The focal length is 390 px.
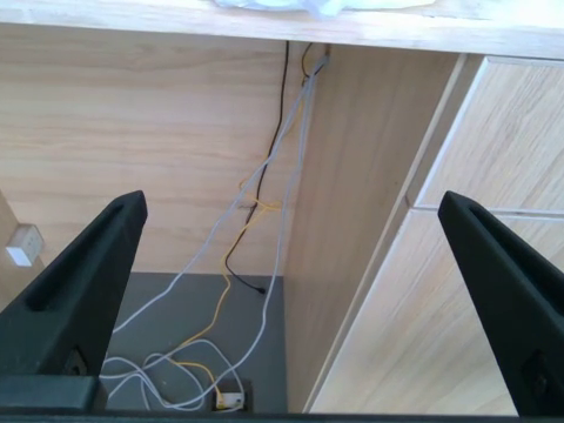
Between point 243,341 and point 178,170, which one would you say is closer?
point 178,170

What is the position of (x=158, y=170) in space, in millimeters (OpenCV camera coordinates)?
(-303, -97, 941)

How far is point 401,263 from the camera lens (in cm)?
41.7

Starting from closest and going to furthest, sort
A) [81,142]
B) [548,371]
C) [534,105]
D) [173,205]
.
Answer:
[548,371], [534,105], [81,142], [173,205]

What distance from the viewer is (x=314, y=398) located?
69.3 centimetres

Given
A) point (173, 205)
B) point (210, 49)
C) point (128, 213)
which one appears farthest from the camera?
point (173, 205)

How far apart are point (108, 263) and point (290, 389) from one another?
0.960 m

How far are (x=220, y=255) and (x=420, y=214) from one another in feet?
2.870

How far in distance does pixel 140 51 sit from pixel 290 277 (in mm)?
646

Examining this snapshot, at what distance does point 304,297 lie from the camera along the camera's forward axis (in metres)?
0.827

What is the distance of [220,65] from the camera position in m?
0.761

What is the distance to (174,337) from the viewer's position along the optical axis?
42.30 inches

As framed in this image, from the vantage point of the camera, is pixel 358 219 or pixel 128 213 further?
pixel 358 219

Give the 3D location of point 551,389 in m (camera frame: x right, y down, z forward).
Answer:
(0.056, 0.037, 0.083)

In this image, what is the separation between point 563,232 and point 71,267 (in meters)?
0.440

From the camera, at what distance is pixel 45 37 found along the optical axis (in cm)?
71.9

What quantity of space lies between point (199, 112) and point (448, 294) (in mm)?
606

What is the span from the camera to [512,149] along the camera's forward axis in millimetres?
306

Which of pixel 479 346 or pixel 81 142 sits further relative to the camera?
pixel 81 142

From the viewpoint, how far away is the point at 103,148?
89.1 cm

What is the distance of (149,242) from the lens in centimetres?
111.8

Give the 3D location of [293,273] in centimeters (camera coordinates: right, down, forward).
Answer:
(2.7, 16.1, 99.9)

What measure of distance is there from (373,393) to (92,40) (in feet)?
2.688
